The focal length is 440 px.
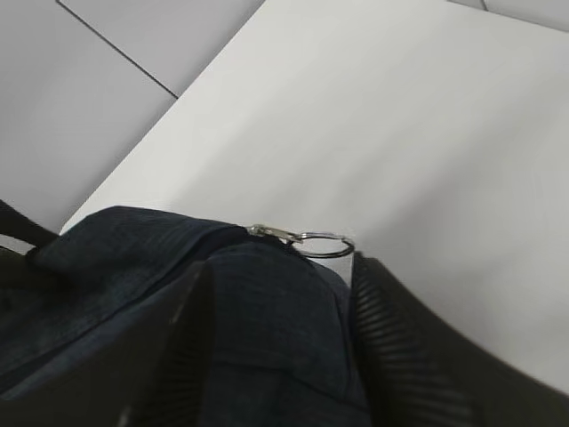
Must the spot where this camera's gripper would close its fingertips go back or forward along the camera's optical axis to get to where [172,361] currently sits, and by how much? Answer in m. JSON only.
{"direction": "back", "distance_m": 0.041}

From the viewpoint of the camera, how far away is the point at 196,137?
61.8 centimetres

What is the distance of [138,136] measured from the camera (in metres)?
0.77

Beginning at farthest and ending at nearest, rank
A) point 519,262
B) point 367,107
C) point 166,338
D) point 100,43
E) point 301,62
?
point 100,43 > point 301,62 > point 367,107 > point 519,262 > point 166,338

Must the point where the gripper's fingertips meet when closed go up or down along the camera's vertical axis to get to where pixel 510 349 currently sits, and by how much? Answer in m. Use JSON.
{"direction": "down", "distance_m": 0.054}

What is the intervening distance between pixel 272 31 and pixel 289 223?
0.36 m

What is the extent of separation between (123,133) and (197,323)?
0.72m

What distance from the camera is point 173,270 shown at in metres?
0.16

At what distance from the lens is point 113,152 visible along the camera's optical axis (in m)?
0.77

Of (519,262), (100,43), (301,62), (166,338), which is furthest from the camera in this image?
(100,43)

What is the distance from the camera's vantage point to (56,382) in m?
0.07

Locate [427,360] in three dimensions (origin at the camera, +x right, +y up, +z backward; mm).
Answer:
(23, -27, -72)

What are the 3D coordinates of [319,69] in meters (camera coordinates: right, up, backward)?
(0.037, 0.144, -0.495)

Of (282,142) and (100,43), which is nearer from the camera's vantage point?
(282,142)

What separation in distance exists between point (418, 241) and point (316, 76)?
0.856 feet

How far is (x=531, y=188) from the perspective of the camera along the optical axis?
0.27 metres

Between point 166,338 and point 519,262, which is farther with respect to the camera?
point 519,262

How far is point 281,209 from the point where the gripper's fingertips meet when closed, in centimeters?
29.0

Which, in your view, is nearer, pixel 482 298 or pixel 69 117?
pixel 482 298

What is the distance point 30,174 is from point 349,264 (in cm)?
63.9

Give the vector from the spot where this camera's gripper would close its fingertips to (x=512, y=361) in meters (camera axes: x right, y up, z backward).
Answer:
(0.117, -0.059, -0.105)

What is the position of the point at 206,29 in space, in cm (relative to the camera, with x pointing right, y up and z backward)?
(-13.0, 27.2, -71.2)

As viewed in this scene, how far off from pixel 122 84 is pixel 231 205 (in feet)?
1.21

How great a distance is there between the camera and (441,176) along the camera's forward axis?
0.31m

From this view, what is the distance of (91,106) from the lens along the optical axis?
27.96 inches

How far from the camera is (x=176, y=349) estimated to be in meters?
0.08

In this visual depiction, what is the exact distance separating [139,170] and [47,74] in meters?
0.19
